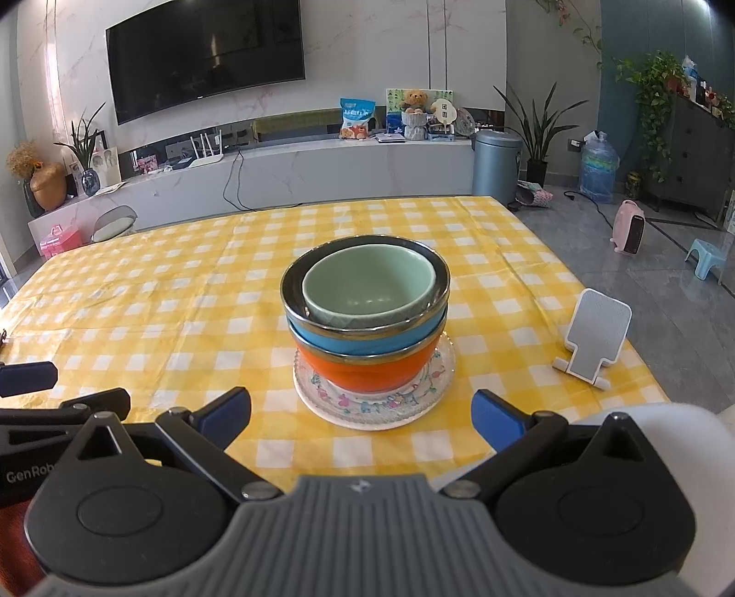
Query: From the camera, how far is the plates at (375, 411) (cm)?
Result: 25.0 cm.
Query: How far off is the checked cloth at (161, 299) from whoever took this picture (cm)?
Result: About 45.1 cm.
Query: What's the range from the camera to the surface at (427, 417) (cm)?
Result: About 26.4 cm from the camera.
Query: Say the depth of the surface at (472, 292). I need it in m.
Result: Depth: 0.425 m.
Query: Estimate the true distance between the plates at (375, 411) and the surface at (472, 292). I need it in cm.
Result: approx 24.0 cm
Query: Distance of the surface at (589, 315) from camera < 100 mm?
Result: nope
